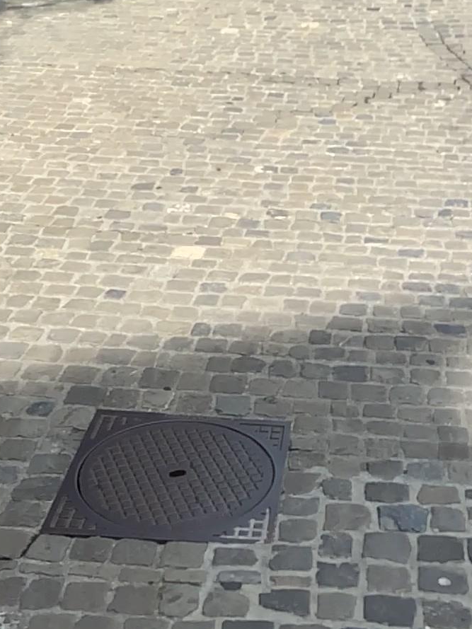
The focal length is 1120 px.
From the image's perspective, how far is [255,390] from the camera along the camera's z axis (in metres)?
3.04

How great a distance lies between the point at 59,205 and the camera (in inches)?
167

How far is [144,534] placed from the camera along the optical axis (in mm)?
2494

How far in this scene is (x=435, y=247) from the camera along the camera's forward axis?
3.90 metres

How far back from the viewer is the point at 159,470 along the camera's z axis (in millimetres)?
2711

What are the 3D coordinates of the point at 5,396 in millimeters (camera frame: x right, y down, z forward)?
(-604, 216, 3017)

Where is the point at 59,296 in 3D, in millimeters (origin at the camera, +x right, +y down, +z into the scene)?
(-551, -59, 3567)

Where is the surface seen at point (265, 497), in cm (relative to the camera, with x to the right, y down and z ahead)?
(7, 43, 261)

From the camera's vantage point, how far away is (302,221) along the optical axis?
4.12 m

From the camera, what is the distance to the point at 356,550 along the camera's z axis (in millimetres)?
2423

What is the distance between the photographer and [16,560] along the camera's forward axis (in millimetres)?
2419

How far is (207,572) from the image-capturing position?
2376mm
